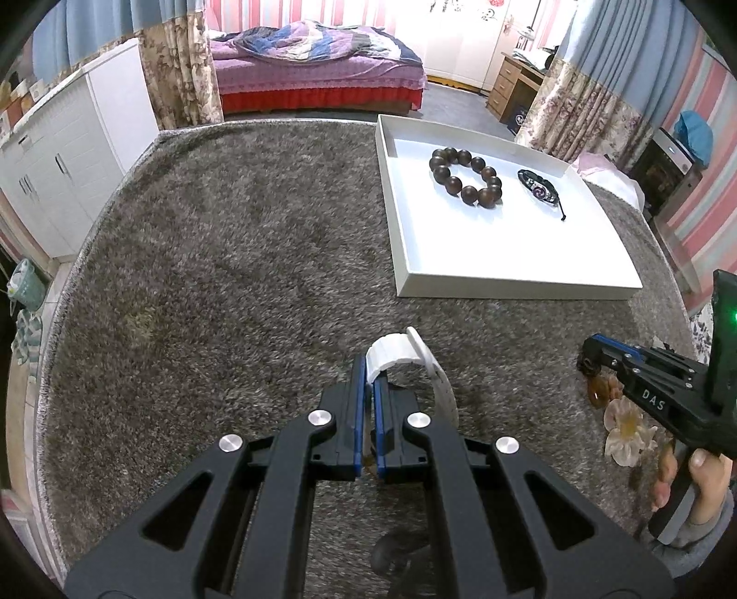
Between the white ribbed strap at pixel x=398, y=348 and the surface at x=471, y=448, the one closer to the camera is the surface at x=471, y=448.
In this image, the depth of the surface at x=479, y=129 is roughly 2.09 meters.
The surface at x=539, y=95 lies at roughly 1.11 meters from the camera.
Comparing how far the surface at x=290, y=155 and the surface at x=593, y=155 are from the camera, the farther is the surface at x=593, y=155.
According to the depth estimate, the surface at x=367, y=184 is 0.28 meters from the camera.
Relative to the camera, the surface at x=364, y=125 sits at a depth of 0.34 meters.
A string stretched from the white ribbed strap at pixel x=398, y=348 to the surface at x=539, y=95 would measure 1.80 meters.
